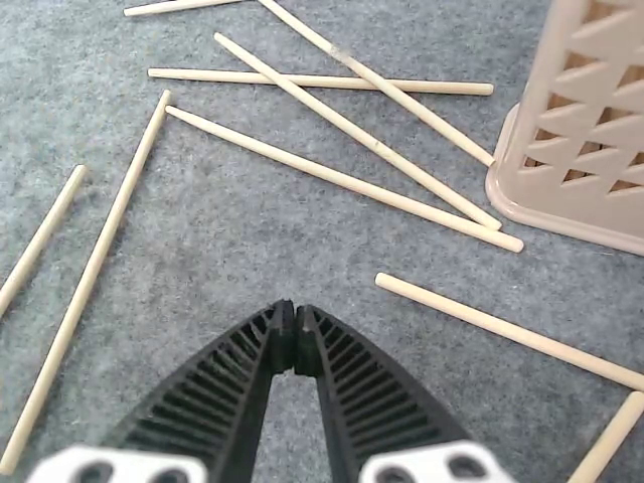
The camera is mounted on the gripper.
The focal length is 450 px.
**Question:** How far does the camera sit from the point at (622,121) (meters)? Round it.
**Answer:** ~0.14 meters

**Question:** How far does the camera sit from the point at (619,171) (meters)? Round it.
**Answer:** ~0.15 meters

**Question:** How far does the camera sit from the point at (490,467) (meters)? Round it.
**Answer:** ~0.07 meters

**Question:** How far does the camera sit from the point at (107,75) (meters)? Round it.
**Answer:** ~0.28 meters

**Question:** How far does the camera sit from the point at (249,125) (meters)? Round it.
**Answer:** ~0.24 meters

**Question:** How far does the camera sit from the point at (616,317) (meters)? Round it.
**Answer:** ~0.17 meters

